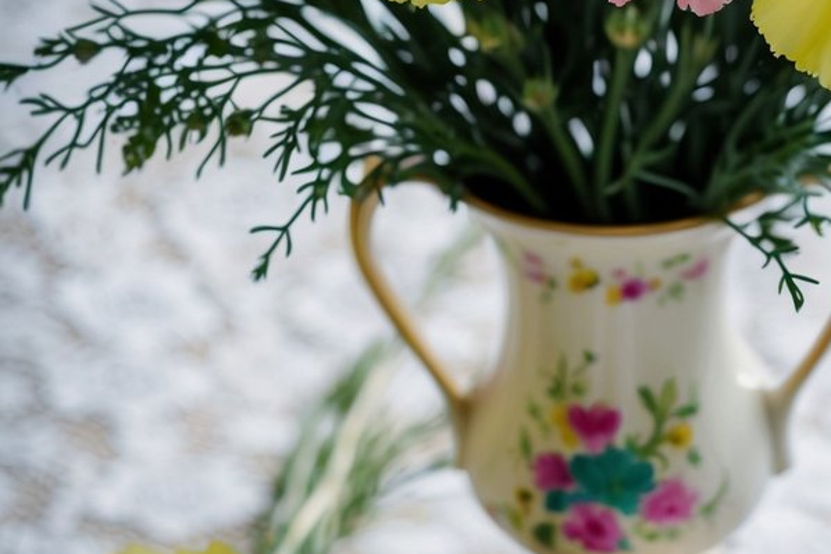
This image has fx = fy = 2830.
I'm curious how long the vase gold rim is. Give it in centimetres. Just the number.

7.5

